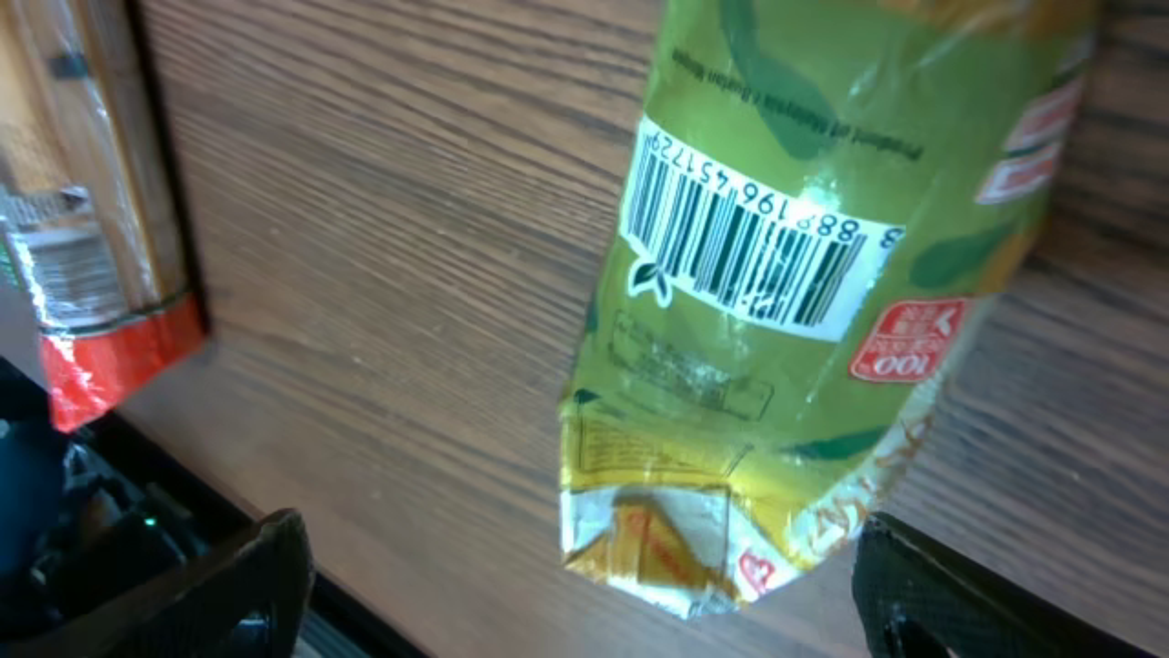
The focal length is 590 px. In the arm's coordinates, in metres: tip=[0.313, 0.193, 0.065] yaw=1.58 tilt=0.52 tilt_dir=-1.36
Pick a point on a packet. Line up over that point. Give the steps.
Packet: pixel (92, 245)
Where the gripper would land: (720, 340)
Gap right in the image ≈ -0.239 m
Gap up in the image ≈ -0.010 m (measured in the arm's xy plane; from this camera angle, the point appears above the landing spot)
Image right, in the arm's axes = (cos(yaw), sin(yaw)) = (cos(1.58), sin(1.58)) = (-0.009, 1.000)
Image up, in the arm's axes = (-sin(yaw), cos(yaw)) = (-1.000, -0.009)
Move = gap right × image right + gap up × image up = -0.239 × (-0.009, 1.000) + (-0.010) × (-1.000, -0.009) = (0.012, -0.239) m
New position = tip + move = (0.313, 0.193) + (0.012, -0.239) = (0.325, -0.046) m
Distance to move = √(0.012² + (-0.239)²) = 0.239 m
Already lined up (within 0.02 m)? 0.239 ≥ 0.02, so no
